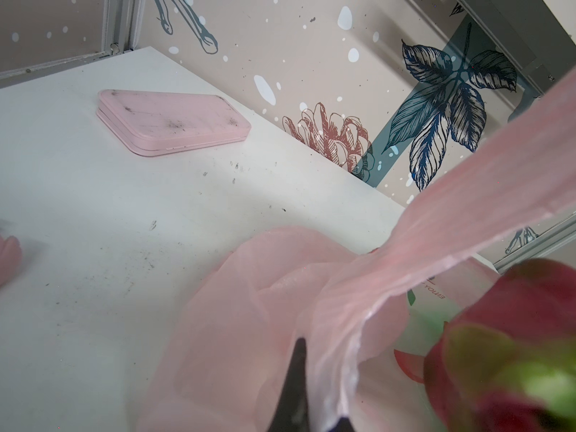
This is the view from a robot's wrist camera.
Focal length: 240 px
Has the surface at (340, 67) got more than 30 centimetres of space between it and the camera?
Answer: Yes
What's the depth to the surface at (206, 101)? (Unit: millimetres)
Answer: Approximately 407 millimetres
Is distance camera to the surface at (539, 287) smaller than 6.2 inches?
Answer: Yes
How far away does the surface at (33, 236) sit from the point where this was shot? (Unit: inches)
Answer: Approximately 7.9 inches
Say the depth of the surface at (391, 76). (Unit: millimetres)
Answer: Approximately 505 millimetres
